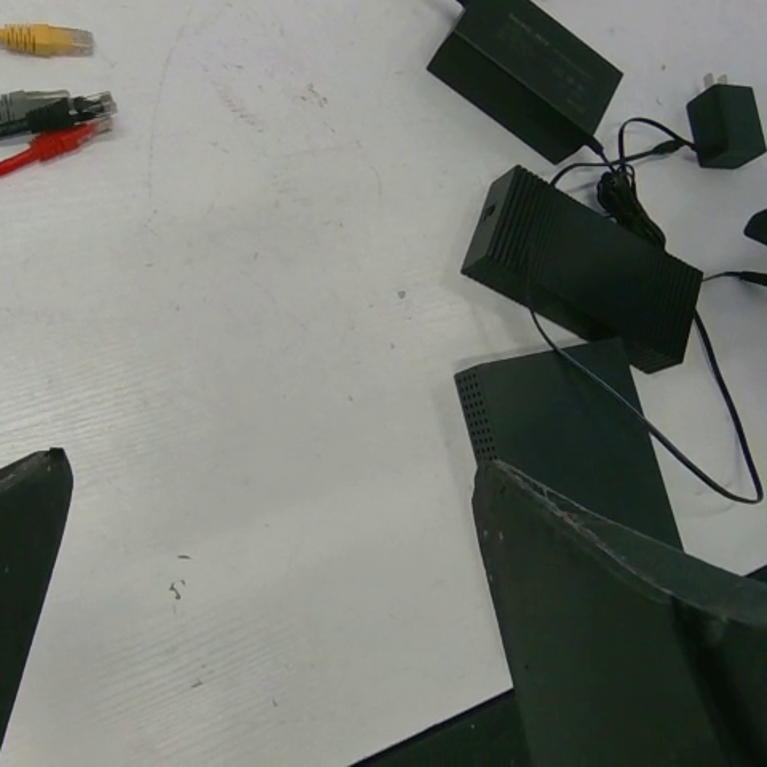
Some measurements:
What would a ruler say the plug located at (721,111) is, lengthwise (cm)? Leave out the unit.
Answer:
6.0
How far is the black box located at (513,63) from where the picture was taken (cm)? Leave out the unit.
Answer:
39.9
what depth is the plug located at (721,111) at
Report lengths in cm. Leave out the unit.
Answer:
45.8
